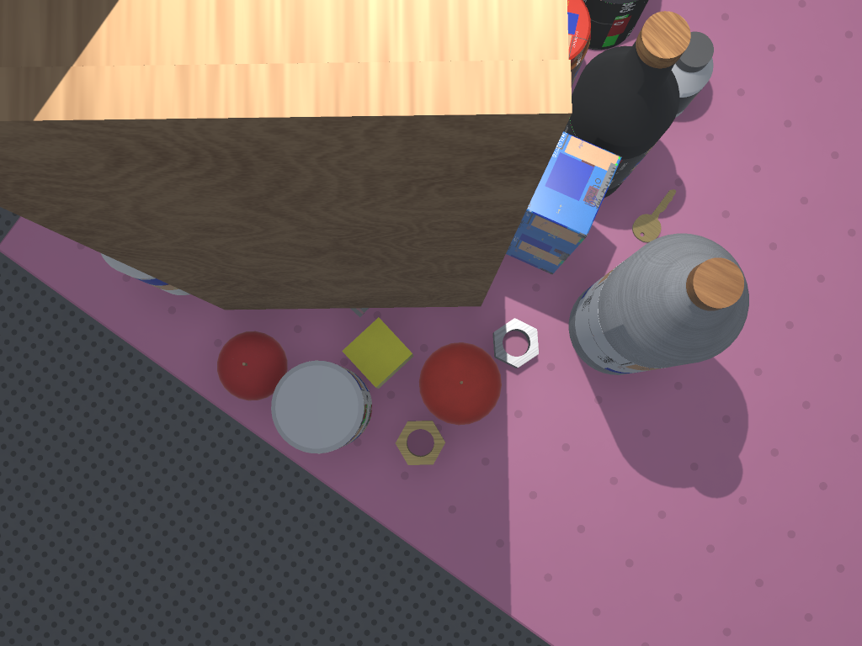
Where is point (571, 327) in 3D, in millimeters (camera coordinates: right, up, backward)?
(126, -4, -848)

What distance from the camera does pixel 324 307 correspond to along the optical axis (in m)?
0.856

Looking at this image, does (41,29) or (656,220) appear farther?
(656,220)

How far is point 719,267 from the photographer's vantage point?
555mm

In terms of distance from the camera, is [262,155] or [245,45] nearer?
[245,45]

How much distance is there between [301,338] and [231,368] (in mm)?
81

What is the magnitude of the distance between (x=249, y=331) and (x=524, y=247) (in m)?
0.251

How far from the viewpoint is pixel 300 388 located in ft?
2.462

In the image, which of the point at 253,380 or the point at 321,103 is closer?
the point at 321,103

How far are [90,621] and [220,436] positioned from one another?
379mm

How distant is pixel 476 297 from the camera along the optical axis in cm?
79.2

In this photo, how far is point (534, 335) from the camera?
843 millimetres

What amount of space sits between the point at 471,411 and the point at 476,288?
0.125m

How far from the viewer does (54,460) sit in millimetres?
1630

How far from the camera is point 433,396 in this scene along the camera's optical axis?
802 mm

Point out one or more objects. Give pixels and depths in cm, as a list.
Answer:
- bottle (630, 93): 64.2 cm
- can (321, 406): 74.9 cm

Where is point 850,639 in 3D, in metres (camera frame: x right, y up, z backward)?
(0.373, -0.281, -0.839)

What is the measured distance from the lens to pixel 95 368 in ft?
5.393
